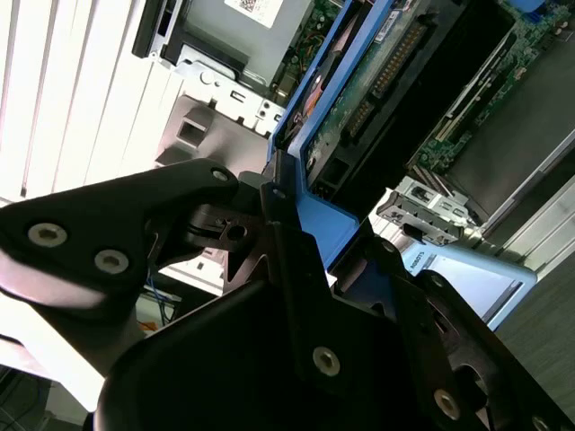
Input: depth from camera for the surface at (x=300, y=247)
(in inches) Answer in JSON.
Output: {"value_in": 4}
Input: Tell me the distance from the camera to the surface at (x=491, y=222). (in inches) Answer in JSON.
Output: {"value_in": 13}
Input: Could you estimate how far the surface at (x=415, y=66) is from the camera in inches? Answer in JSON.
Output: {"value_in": 5}
